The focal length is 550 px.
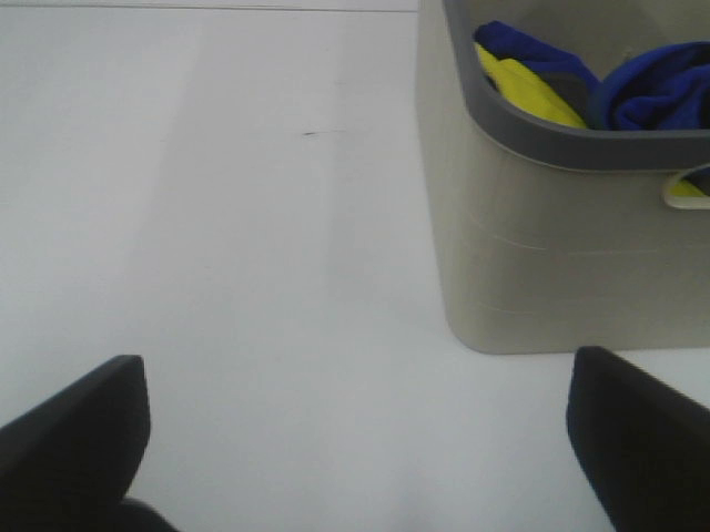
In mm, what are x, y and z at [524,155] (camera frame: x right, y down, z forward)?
(74, -40, 244)

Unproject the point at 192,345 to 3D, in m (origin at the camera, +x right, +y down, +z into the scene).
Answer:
(-0.117, 0.071, 0.399)

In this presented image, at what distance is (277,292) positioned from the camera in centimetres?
42.7

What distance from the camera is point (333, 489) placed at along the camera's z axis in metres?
0.339

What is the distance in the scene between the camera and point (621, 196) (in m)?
0.256

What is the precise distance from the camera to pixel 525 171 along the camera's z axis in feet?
0.826

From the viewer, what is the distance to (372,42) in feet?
2.088

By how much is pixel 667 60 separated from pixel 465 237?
192 mm

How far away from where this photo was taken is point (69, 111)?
0.560m

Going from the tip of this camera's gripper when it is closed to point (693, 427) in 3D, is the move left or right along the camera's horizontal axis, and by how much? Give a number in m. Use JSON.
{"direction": "right", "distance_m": 0.051}

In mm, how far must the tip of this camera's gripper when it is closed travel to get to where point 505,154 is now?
168

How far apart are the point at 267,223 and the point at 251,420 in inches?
6.69

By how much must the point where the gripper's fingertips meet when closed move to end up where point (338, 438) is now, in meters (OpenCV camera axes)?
(-0.011, 0.092, 0.237)

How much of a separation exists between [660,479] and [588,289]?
24.8 cm

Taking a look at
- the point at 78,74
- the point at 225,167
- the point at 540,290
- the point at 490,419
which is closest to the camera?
the point at 540,290

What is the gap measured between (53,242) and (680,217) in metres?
0.443

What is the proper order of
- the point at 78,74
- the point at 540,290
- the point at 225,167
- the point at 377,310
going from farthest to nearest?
the point at 78,74
the point at 225,167
the point at 377,310
the point at 540,290

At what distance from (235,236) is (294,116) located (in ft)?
0.521

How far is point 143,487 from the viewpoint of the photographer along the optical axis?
33.9 cm

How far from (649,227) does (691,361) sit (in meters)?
0.172

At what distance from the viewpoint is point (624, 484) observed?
10.1 cm

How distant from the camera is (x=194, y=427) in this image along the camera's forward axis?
0.362 metres

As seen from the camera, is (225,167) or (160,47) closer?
(225,167)

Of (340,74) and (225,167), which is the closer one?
(225,167)

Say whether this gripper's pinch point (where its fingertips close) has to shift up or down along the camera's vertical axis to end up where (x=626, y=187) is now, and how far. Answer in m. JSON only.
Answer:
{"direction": "up", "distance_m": 0.058}

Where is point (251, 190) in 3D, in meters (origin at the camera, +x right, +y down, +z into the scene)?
(-0.093, -0.051, 0.494)

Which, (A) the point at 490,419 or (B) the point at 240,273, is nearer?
(A) the point at 490,419
